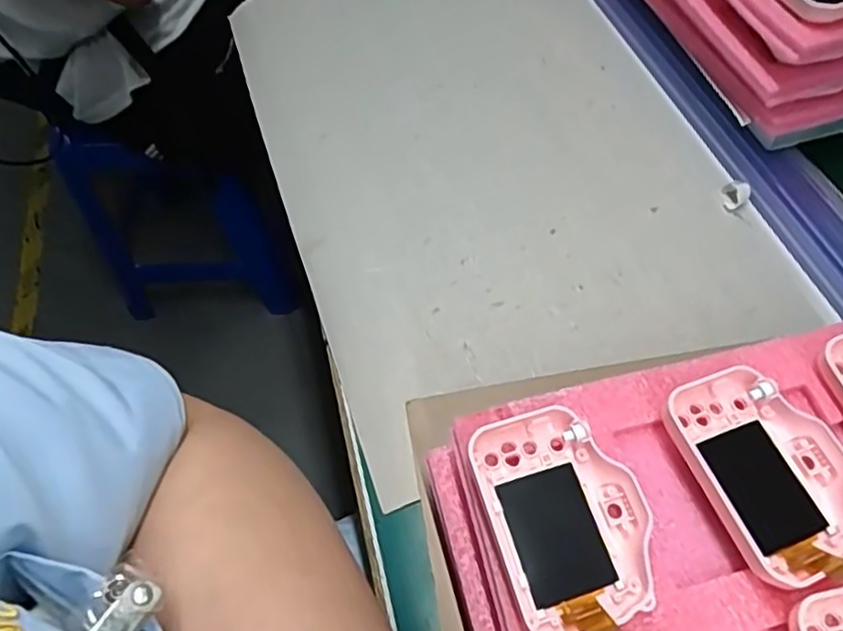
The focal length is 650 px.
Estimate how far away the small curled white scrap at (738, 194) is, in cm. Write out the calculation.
Edge pixels: (733, 180), (733, 212)
True size ≈ 2.3 cm
Size in the image = 212 - 180 = 32 px
Depth = focal length * true size / size in the image = 650 * 2.3 / 32 = 46.7 cm
